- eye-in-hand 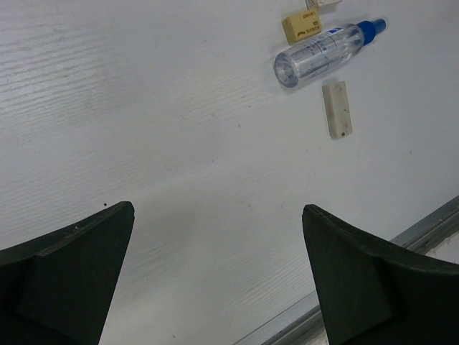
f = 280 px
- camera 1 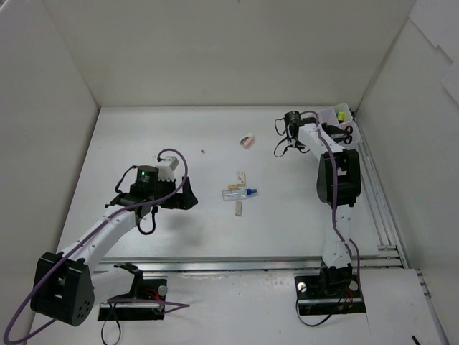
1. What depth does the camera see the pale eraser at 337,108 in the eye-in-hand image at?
It's roughly 27.5 centimeters from the lens.
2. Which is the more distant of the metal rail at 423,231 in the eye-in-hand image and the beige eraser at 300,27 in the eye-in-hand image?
The metal rail, it's more distant.
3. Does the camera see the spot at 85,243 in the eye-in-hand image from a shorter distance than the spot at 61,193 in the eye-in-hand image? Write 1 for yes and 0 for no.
1
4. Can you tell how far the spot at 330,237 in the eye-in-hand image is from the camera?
11.2 centimeters or so.
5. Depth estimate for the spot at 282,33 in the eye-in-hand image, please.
Roughly 25.5 centimeters from the viewpoint.
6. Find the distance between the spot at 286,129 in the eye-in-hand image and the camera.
I'd say 26.6 centimeters.
